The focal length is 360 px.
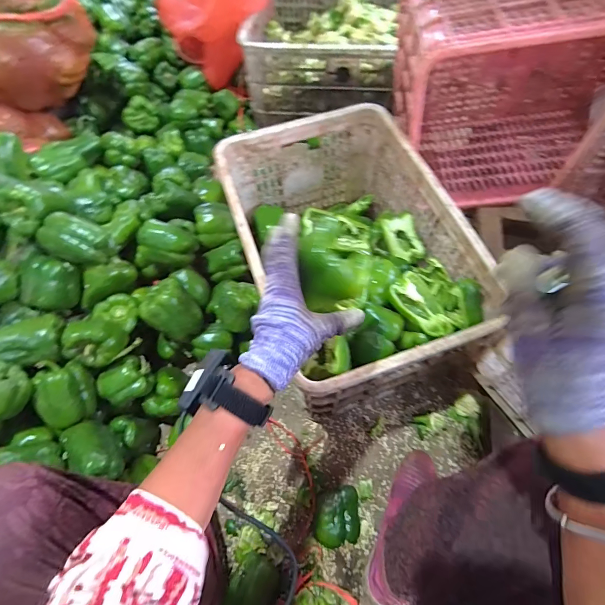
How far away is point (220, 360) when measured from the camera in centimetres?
37.6

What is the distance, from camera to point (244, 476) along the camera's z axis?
2.309ft

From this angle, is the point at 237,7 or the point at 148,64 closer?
the point at 237,7

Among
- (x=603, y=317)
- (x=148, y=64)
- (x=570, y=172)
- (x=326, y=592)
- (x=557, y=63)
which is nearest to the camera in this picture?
(x=603, y=317)

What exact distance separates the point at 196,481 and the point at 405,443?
0.531m

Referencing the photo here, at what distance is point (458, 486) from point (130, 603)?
0.318 metres

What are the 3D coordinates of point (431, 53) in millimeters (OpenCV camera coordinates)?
(205, -395, 552)

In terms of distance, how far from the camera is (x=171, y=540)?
27.4 cm

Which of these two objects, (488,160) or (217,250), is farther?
(488,160)

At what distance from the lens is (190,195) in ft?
2.752

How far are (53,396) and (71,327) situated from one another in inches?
4.37

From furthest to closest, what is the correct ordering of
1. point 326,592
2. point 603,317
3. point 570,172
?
point 570,172, point 326,592, point 603,317

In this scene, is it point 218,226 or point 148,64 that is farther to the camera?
point 148,64

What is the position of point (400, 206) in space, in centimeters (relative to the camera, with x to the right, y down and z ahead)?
(21.8, -21.2, 78.0)

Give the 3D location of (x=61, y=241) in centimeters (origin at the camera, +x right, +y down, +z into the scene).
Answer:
(-42.0, -10.7, 63.4)

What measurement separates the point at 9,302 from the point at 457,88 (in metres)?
1.077

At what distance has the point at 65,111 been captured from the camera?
1.134m

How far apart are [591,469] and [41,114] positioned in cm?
137.7

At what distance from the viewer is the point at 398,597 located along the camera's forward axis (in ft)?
1.746

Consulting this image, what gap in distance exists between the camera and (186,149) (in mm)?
1033

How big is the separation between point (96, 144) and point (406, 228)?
0.790 m

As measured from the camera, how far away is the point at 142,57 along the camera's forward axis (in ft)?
3.571

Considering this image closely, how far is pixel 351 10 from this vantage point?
38.45 inches
